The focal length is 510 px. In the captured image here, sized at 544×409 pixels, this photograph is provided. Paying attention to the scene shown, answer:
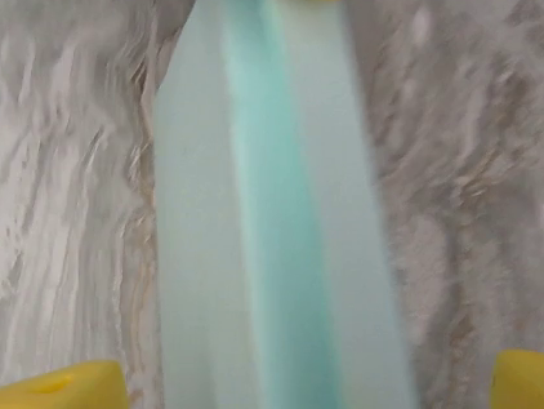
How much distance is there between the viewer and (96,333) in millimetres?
198

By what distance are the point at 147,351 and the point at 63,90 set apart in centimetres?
11.7

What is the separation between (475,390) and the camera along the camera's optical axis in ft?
0.829

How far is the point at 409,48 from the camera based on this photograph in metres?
0.315

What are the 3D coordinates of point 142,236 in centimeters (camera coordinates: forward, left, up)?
(21.6, 5.4, -1.3)

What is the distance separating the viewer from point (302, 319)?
10.9cm

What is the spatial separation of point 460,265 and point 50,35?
0.237 meters

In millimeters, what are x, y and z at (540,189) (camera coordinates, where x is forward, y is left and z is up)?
(321, -177, 10)

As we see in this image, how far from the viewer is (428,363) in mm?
248

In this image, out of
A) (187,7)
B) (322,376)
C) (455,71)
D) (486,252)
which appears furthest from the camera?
(455,71)

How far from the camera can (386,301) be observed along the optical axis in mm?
118

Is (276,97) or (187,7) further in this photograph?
(187,7)

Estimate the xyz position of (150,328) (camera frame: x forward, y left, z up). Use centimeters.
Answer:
(20.6, 4.8, -4.9)

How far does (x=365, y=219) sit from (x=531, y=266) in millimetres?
220

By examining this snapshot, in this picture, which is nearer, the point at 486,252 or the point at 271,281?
the point at 271,281

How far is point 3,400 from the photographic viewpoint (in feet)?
0.254

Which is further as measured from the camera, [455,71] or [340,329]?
[455,71]

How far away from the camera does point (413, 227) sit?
27.1cm

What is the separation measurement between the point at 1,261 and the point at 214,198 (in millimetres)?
103

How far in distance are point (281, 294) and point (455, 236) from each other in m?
0.198

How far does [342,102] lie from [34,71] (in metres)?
0.153

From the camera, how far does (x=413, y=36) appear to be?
1.052 ft

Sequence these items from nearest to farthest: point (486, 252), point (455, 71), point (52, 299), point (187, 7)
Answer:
point (52, 299), point (187, 7), point (486, 252), point (455, 71)
